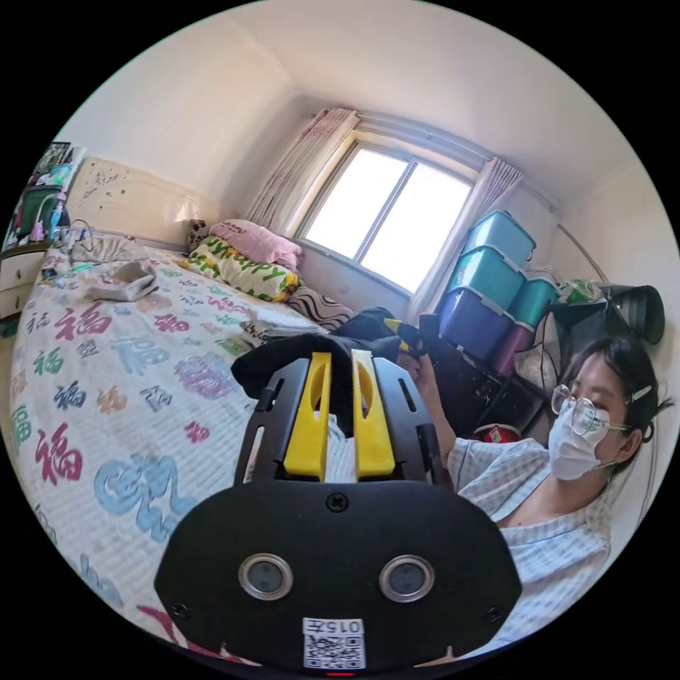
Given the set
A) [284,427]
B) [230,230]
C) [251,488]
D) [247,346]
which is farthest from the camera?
[230,230]

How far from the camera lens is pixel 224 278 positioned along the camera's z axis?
1.264m

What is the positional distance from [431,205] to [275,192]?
167.7 cm

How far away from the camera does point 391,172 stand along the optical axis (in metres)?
1.698

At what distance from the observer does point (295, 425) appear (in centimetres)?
7.5

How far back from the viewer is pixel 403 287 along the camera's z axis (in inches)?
73.17

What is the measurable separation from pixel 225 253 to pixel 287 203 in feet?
3.023

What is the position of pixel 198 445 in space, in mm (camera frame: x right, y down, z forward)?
(-261, 179, 276)

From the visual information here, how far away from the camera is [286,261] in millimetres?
1539

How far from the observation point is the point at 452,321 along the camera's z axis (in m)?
1.075

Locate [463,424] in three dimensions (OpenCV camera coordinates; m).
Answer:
(0.746, 0.483, 1.039)

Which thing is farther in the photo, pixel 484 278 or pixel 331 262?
pixel 331 262

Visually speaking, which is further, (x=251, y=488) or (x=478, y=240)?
(x=478, y=240)

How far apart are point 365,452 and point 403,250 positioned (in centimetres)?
210.5

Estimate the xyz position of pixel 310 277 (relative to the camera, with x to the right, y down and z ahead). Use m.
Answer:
(-0.308, -0.657, 1.814)

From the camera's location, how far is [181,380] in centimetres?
37.2

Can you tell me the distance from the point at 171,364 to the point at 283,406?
510mm

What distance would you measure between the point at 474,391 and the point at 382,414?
1273 mm

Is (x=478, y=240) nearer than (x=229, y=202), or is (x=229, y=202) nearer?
(x=478, y=240)

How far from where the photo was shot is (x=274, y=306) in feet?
4.394

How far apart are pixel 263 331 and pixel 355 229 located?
1.803 m

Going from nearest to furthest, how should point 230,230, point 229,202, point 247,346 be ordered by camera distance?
point 247,346
point 230,230
point 229,202

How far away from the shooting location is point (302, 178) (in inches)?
64.62
